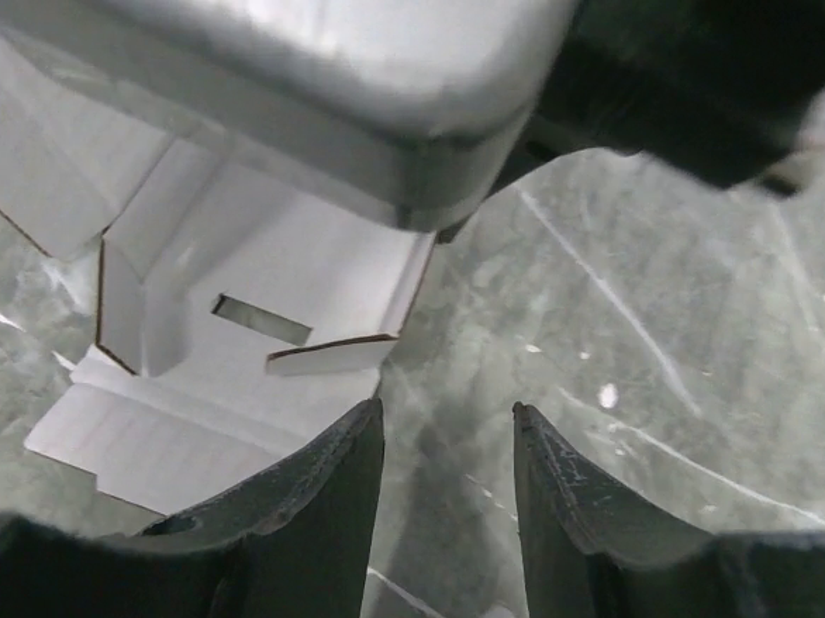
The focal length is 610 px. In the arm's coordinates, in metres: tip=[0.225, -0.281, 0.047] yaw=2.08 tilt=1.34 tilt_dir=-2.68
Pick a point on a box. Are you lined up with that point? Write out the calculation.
Box: at (54, 155)
Where the gripper would land if lowered straight down: (431, 451)
Offset right in the picture ≈ -0.096 m
Offset up in the picture ≈ 0.049 m
Picture right, in the arm's axes = (cos(yaw), sin(yaw)) = (cos(2.08), sin(2.08)) = (-0.487, 0.873)
Picture up, in the arm's axes = (-sin(yaw), cos(yaw)) = (-0.873, -0.487)
Move = offset right · picture right + offset up · picture up = -0.096 · (-0.487, 0.873) + 0.049 · (-0.873, -0.487) = (0.004, -0.108) m
Goal = tip + move = (0.225, -0.281) + (0.004, -0.108) = (0.229, -0.389) m
Distance to move = √(0.004² + (-0.108)²) = 0.108 m
Lined up (within 0.02 m)? 0.108 ≥ 0.02, so no
